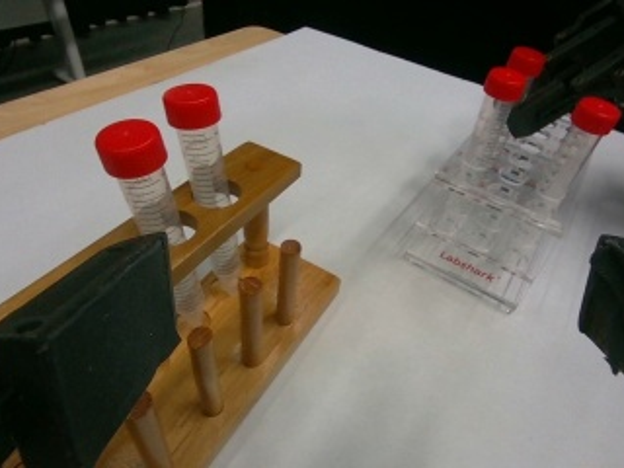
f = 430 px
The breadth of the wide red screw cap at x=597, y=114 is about 2.1 centimetres.
